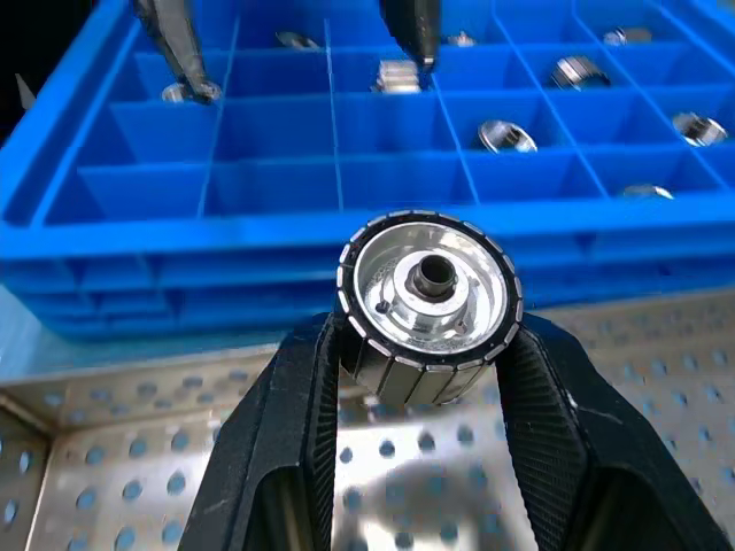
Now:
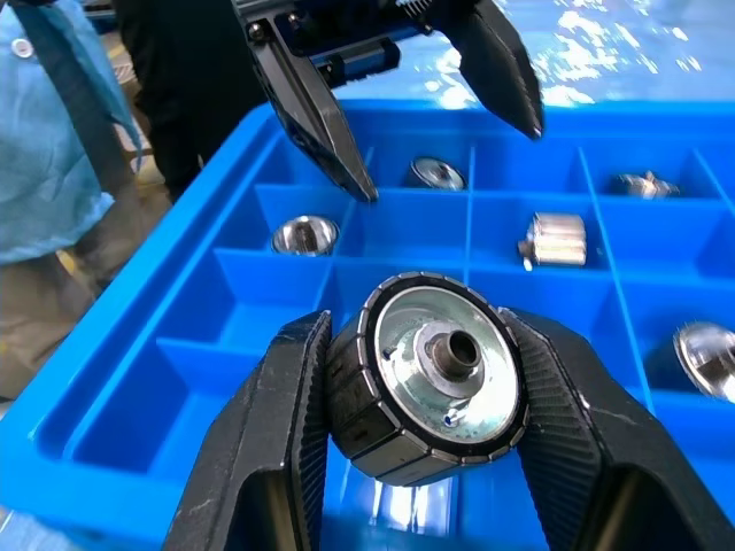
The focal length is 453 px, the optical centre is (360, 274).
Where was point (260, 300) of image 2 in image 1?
[159, 152]
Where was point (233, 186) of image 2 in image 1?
[113, 53]
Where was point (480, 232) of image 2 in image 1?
[340, 84]
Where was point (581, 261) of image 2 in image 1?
[416, 89]
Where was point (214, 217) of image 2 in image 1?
[101, 77]
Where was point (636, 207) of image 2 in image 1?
[455, 52]
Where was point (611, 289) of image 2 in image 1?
[437, 104]
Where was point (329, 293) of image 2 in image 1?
[222, 135]
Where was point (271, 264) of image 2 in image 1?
[166, 112]
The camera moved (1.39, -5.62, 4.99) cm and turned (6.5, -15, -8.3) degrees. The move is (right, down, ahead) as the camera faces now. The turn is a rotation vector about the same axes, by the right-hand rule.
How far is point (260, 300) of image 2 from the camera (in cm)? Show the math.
Match in image 1: (159, 152)
Lens distortion: small
With the camera's turn undone = (159, 152) rotated by (-6.5, 15, 8.3) degrees = (306, 195)
Disparity in y = 195 - 300 = -105 px
Pixels from centre = 195 - 274 = -79 px
Depth = (focal length × move down - pixels from centre × move ahead) / disparity = (453 × (-5.62) - (-79) × 4.99) / (-105) = (-2545.86 - (-394.21)) / (-105) = -2151.65 / (-105) = 20.5 cm
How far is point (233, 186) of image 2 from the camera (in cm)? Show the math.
Match in image 1: (113, 53)
Lens distortion: small
With the camera's turn undone = (113, 53) rotated by (-6.5, 15, 8.3) degrees = (283, 109)
Disparity in y = 109 - 186 = -77 px
Pixels from centre = 109 - 274 = -165 px
Depth = (focal length × move down - pixels from centre × move ahead) / disparity = (453 × (-5.62) - (-165) × 4.99) / (-77) = (-2545.86 - (-823.35)) / (-77) = -1722.51 / (-77) = 22.4 cm
